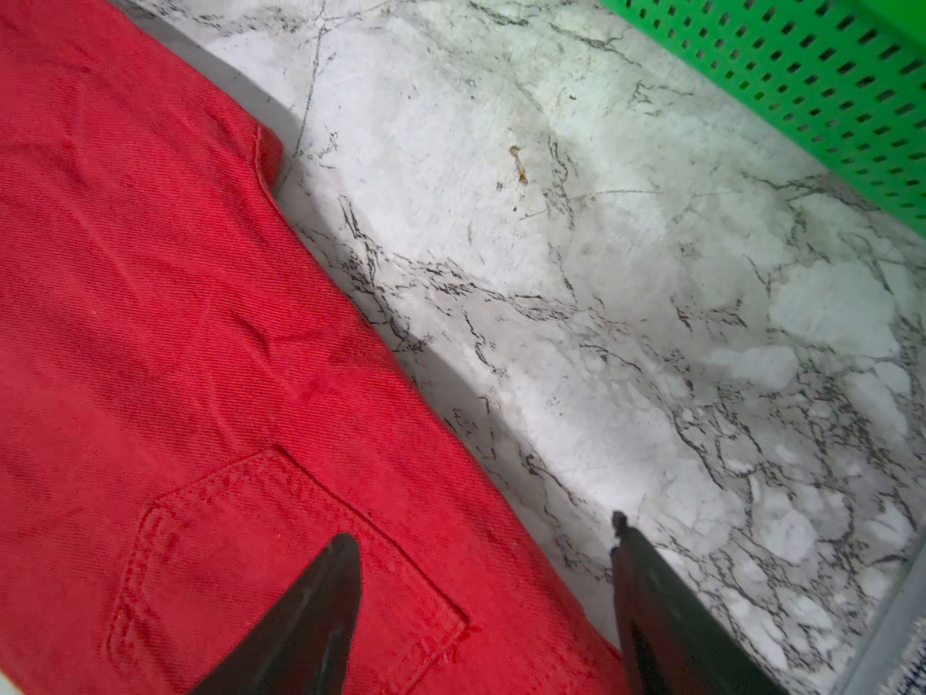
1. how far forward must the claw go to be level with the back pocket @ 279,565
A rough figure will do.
5 centimeters
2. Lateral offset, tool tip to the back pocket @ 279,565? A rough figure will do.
left: 9 centimeters
